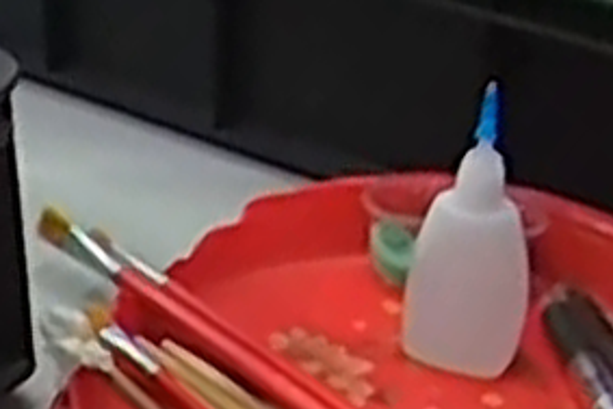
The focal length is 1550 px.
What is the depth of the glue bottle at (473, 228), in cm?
55.4
